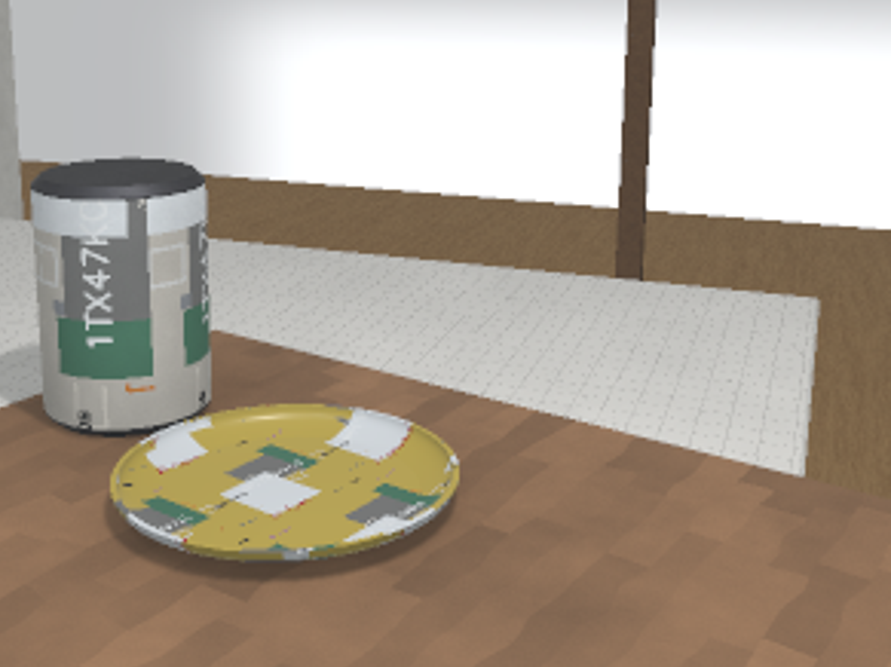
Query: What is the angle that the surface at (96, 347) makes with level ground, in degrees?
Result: 90
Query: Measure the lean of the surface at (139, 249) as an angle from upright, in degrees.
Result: 0
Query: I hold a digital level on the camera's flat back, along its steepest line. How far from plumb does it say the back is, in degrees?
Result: 18
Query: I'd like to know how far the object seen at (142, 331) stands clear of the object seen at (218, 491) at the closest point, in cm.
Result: 1.8
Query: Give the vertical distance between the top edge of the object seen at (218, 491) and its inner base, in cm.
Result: 0.9
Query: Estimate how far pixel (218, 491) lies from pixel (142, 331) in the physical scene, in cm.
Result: 8.3
